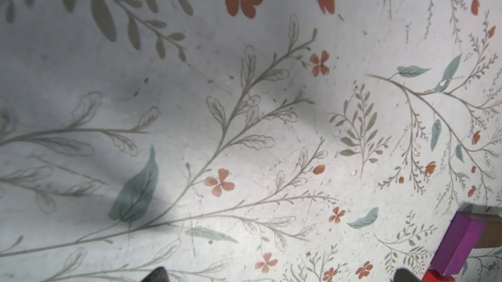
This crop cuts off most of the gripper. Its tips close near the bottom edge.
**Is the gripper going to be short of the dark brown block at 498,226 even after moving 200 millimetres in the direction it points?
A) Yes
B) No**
B)

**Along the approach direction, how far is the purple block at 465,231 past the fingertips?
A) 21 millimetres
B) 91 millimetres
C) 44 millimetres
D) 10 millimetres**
B)

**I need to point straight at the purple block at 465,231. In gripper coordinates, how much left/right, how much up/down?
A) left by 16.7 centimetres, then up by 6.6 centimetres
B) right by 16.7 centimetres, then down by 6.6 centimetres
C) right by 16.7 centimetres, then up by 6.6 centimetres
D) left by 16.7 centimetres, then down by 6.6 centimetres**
B)

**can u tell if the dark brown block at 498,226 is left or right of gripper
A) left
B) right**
B)

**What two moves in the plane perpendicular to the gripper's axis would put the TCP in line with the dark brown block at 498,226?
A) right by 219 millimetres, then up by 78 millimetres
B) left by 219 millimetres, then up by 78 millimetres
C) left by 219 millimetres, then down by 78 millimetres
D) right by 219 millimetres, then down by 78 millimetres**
D)

